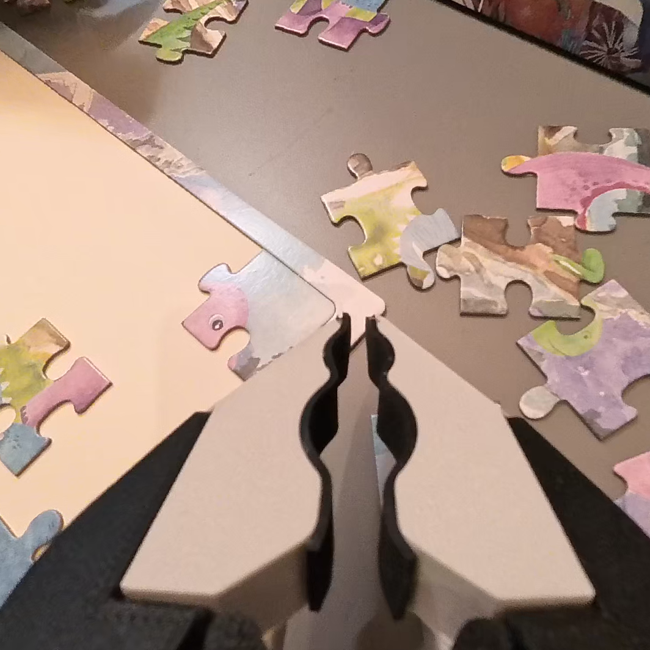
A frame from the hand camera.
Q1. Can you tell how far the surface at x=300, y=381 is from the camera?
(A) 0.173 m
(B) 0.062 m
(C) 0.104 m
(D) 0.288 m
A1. (C) 0.104 m

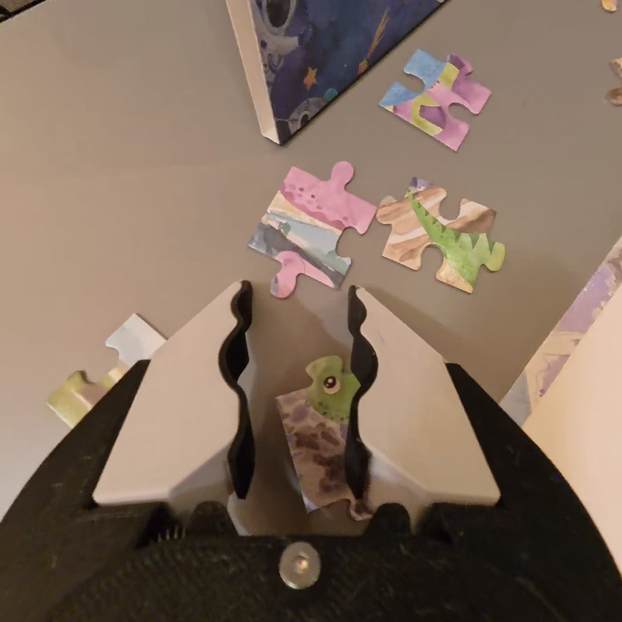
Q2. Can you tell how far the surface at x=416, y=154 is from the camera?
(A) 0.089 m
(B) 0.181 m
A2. (B) 0.181 m

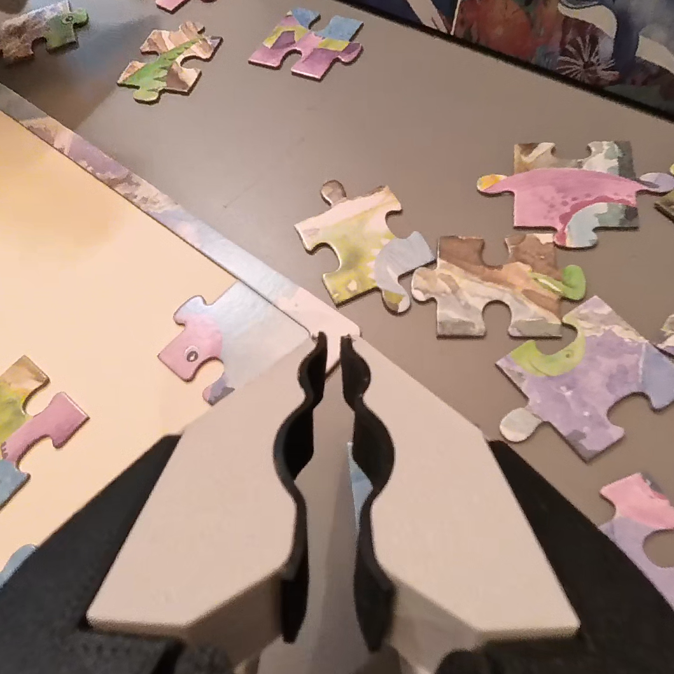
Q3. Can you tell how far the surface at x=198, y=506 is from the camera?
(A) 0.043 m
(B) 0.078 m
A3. (B) 0.078 m

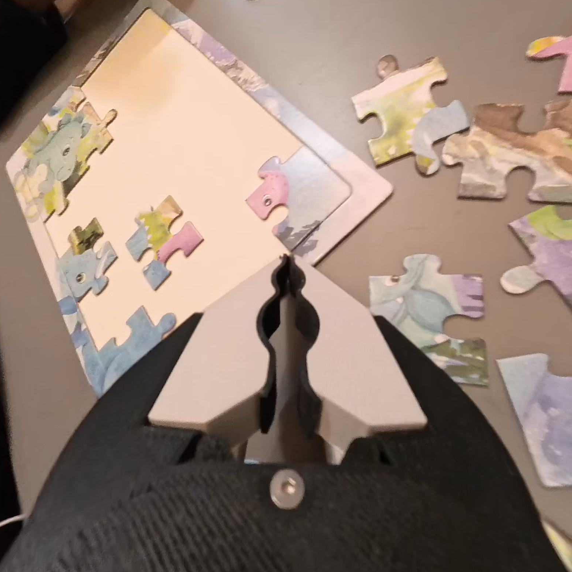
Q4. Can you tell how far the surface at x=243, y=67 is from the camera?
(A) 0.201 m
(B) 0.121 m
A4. (A) 0.201 m

